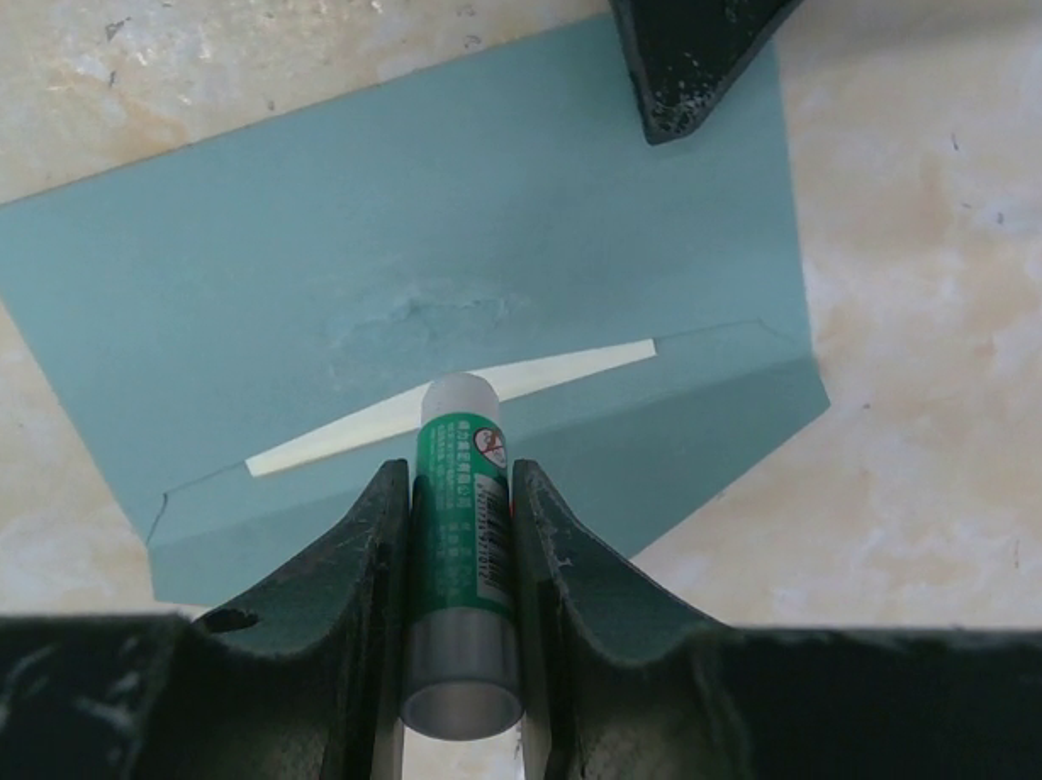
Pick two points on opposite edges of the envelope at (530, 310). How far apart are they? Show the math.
True span ≈ 21.9 cm
Endpoints: (90, 450), (794, 227)
Span in pixels = √((794 - 90)² + (450 - 227)²) = 738 px
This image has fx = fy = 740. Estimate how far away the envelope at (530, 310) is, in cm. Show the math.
Depth = focal length · true span / span in pixels = 740 · 21.9 / 738 = 22.0 cm
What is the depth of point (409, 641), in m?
0.114
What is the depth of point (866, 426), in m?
0.239
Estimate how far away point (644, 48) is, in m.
0.160
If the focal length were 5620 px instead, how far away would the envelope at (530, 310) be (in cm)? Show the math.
Depth = focal length · true span / span in pixels = 5620 · 21.9 / 738 = 166.8 cm
